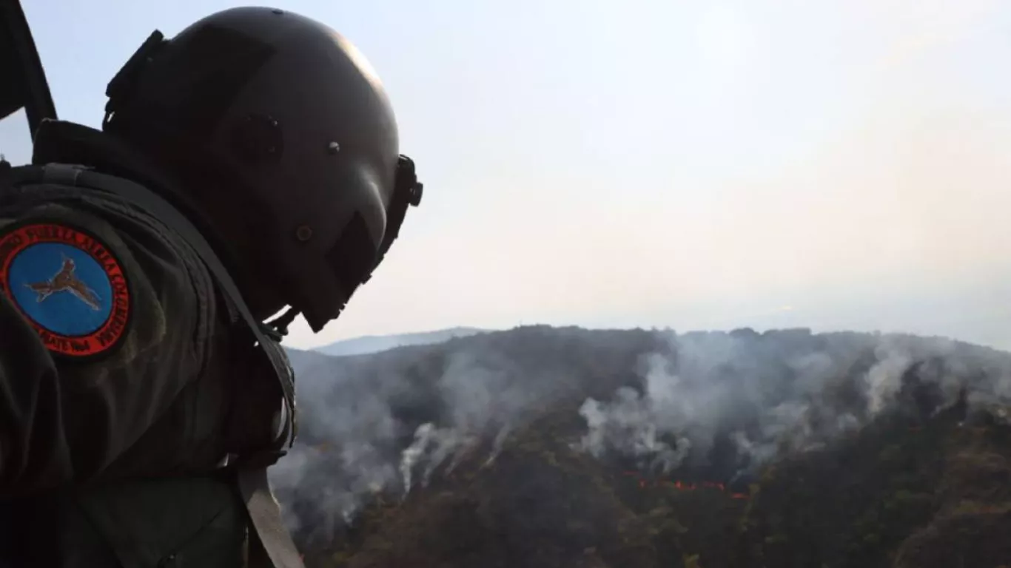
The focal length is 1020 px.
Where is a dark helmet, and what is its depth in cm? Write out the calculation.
Position in the image: (279, 138)
Endpoints: (158, 32), (385, 251)
Apparent span = √((385 - 158)² + (251 - 32)²) = 315 px
Physical span ≈ 28.7 cm
Distance from the camera = focal length · physical span / apparent span = 1020 · 28.7 / 315 = 92.9 cm
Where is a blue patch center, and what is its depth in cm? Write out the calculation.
Position in the image: (61, 288)
Endpoints: (13, 259), (108, 317)
Apparent span = √((108 - 13)² + (317 - 259)²) = 111 px
Physical span ≈ 6.6 cm
Distance from the camera = focal length · physical span / apparent span = 1020 · 6.6 / 111 = 60.6 cm
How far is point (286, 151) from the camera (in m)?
0.911
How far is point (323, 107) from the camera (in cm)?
95.0
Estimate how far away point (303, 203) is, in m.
0.917
